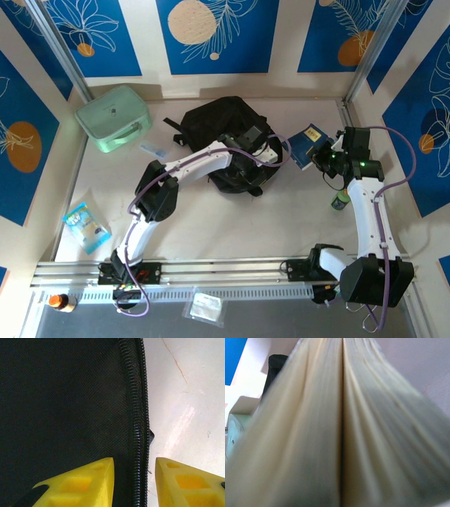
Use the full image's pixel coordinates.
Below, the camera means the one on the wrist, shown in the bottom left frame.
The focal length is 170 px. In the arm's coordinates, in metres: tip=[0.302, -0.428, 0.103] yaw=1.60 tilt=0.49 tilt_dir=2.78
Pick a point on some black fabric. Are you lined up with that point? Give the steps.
Black fabric: pixel (58, 386)
Spot straight below the gripper: (133, 464)
Error right in the image: about -0.055 m
Error up in the image: about 0.052 m
Image right, in the arm's axes = (cos(yaw), sin(yaw)) = (cos(1.60), sin(1.60)) = (-0.029, 1.000)
Image up, in the arm's axes = (-sin(yaw), cos(yaw)) = (-1.000, -0.029)
Move = error right * image right + error up * image up = -0.055 * (-0.029, 1.000) + 0.052 * (-1.000, -0.029) = (-0.050, -0.057) m
New position = tip + move = (0.302, -0.428) + (-0.050, -0.057) = (0.252, -0.485) m
Distance to move = sqrt((-0.050)^2 + (-0.057)^2) = 0.076 m
Lined up (within 0.02 m)? 0.076 >= 0.02, so no
